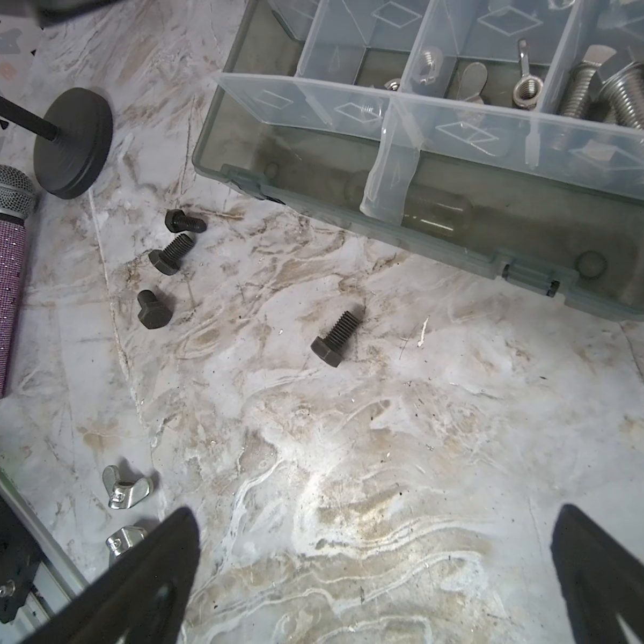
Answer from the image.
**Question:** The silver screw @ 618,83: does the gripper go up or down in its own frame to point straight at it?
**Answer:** up

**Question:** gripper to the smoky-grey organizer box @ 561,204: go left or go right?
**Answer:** right

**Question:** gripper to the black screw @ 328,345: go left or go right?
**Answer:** left

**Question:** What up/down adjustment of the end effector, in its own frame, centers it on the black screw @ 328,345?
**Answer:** 0.033m down

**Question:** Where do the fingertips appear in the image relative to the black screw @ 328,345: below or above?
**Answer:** below

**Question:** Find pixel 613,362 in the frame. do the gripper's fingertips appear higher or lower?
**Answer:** lower

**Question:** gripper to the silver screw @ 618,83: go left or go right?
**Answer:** right

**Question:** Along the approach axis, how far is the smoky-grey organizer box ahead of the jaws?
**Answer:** 0.154m

